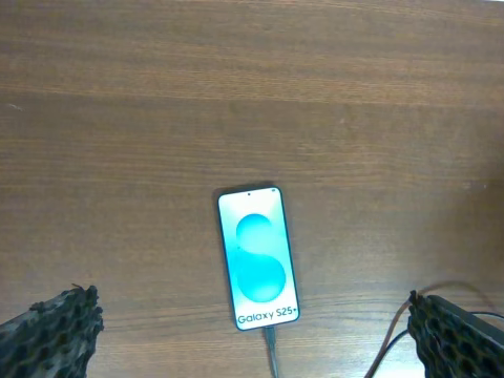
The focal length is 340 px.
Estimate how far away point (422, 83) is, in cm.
43.7
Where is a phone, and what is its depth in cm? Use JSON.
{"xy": [255, 236], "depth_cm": 39.3}
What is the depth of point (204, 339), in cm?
38.9
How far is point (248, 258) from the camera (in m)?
0.392
